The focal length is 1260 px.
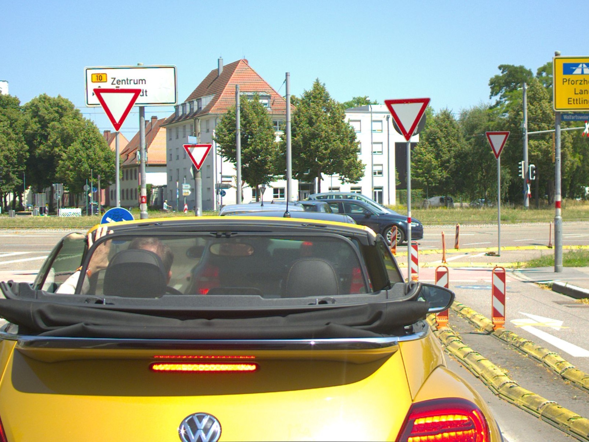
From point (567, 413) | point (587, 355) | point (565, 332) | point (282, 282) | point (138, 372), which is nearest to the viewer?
point (138, 372)

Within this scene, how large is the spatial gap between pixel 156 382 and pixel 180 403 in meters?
0.11

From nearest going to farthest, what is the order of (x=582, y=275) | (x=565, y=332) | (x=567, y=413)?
(x=567, y=413)
(x=565, y=332)
(x=582, y=275)

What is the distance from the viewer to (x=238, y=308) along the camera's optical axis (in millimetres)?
4627

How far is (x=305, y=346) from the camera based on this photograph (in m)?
3.69

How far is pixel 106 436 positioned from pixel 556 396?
710 cm

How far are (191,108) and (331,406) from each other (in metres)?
22.4

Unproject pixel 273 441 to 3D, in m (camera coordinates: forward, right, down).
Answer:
(3.24, -0.05, 0.56)

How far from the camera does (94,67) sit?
25048mm

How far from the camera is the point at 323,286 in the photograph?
4.61 m

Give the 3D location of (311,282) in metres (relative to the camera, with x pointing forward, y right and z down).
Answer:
(4.64, 0.06, 0.23)

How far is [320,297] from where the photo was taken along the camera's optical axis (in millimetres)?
4646

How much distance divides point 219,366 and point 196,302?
4.15 ft

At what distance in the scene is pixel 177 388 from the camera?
353 centimetres

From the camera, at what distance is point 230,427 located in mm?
3365

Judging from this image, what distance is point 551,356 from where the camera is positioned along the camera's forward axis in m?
12.1

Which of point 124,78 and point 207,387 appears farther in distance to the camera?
point 124,78

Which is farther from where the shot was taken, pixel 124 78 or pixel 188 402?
pixel 124 78

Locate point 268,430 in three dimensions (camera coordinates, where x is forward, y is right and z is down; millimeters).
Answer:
(3375, -70, 555)

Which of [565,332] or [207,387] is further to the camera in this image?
[565,332]

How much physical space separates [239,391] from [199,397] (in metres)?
0.12

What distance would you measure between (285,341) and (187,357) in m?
0.29

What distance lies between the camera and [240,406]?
134 inches
